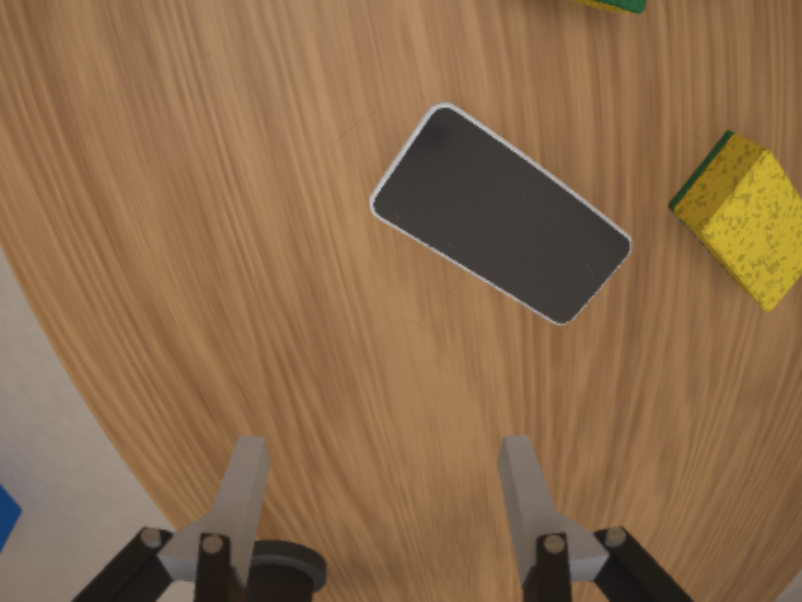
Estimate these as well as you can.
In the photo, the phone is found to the right of the gripper.
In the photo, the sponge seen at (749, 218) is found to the right of the gripper.
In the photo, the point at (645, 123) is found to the right of the gripper.
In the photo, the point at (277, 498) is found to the left of the gripper.
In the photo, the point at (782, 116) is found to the right of the gripper.
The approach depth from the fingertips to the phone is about 154 mm.
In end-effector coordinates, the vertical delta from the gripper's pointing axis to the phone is 6 mm up.
